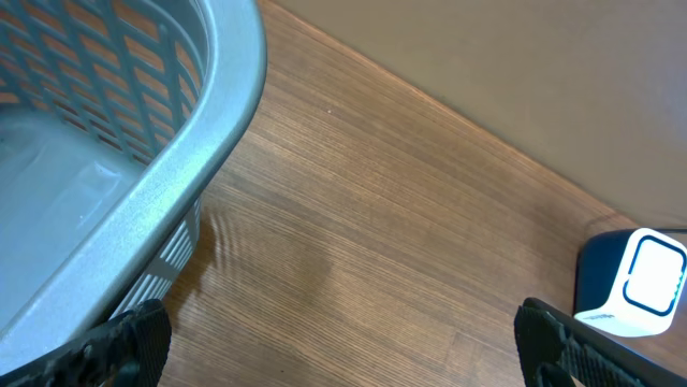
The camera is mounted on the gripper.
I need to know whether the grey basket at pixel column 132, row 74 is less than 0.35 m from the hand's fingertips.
Yes.
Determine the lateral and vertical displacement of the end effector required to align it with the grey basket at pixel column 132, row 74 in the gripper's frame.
Left: 0.127 m, up: 0.046 m.
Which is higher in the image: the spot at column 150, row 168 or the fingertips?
The spot at column 150, row 168.
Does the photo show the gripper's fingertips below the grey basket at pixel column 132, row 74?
Yes.
